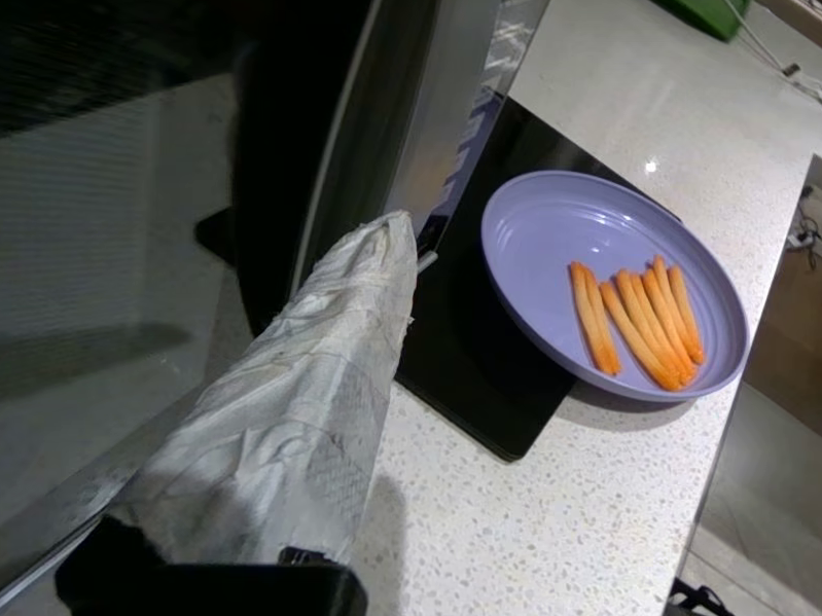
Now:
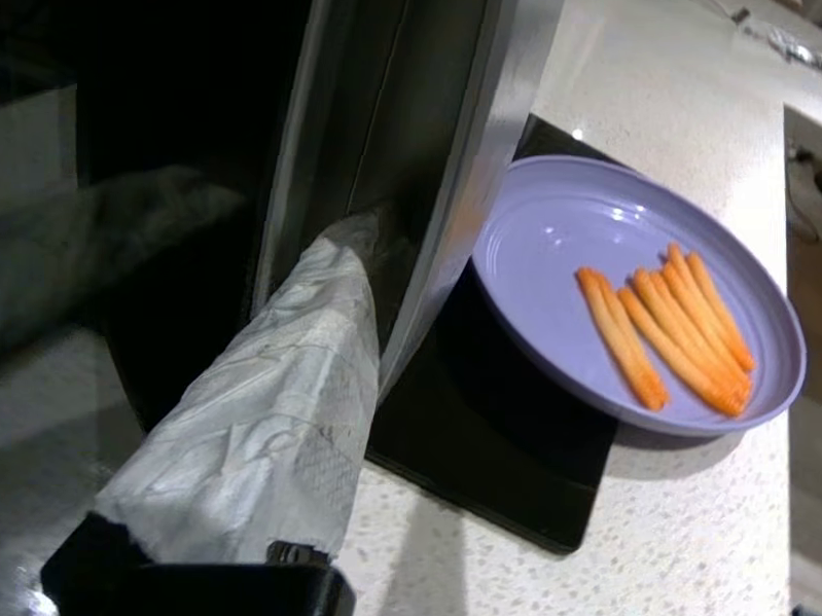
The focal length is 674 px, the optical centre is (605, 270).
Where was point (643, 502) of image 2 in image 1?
[583, 441]
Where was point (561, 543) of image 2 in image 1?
[510, 453]
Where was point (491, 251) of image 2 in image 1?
[501, 240]
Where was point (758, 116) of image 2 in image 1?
[783, 162]
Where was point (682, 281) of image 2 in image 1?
[658, 285]
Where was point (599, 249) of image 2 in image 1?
[590, 249]
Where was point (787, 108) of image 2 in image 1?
[816, 158]
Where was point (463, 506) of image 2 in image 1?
[442, 413]
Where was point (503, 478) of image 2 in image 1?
[475, 400]
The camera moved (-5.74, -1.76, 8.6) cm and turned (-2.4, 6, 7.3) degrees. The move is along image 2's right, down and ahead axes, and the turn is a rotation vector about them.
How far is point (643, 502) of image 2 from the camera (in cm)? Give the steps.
In image 1: (583, 441)
Lens distortion: small
With the camera's turn undone = (583, 441) rotated by (2.4, -6, -7.3) degrees = (533, 418)
Disparity in x = 533 - 643 = -110 px
Pixels from centre = 533 - 605 = -72 px
Depth = (focal length * move right - pixels from centre * move ahead) / disparity = (674 * (-5.74) - (-72) * 8.6) / (-110) = (-3868.76 - (-619.2)) / (-110) = -3249.56 / (-110) = 29.5 cm
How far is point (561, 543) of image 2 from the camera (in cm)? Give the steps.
In image 1: (510, 453)
Lens distortion: small
With the camera's turn undone = (510, 453) rotated by (2.4, -6, -7.3) degrees = (461, 441)
Disparity in y = 441 - 543 = -102 px
Pixels from centre = 441 - 270 = 171 px
Depth = (focal length * move down - pixels from centre * move ahead) / disparity = (674 * (-1.76) - 171 * 8.6) / (-102) = (-1186.24 - 1470.6) / (-102) = -2656.84 / (-102) = 26.0 cm
